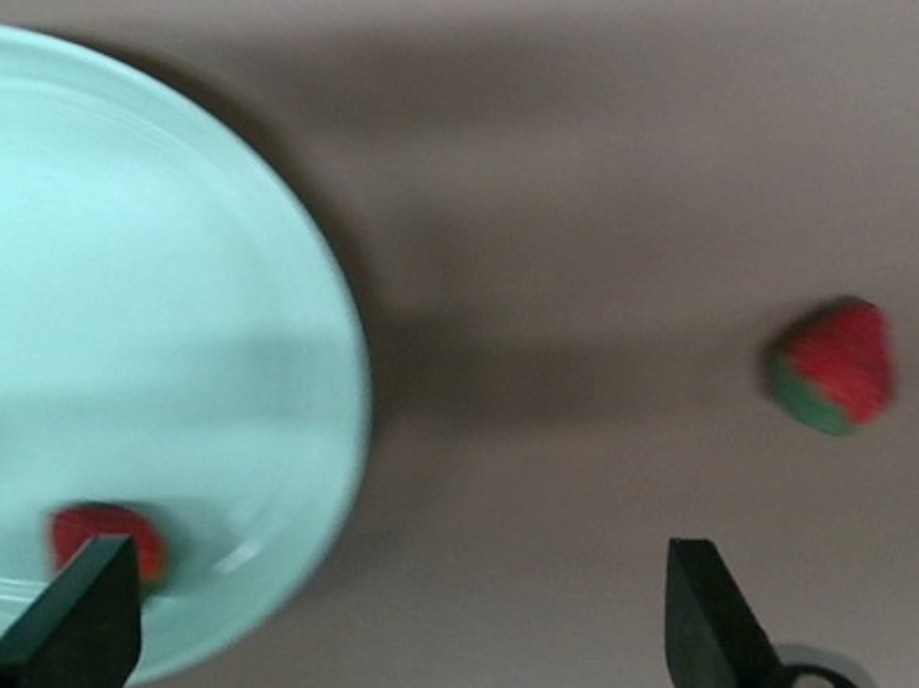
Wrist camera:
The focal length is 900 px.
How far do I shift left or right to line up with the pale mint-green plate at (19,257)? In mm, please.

left: 112 millimeters

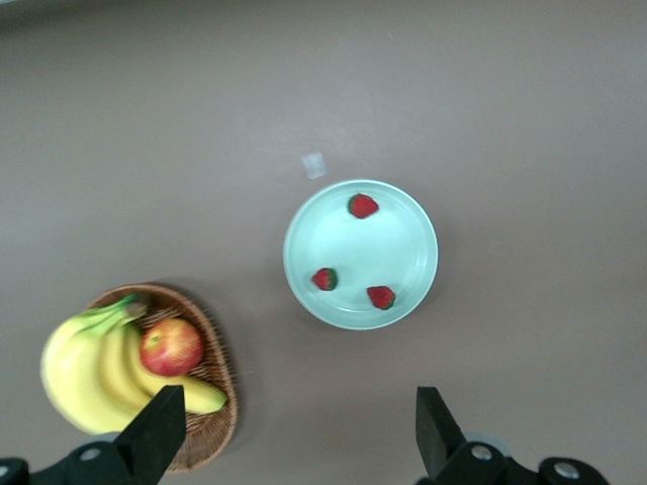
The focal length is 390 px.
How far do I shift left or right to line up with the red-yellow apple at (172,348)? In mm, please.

left: 184 millimeters

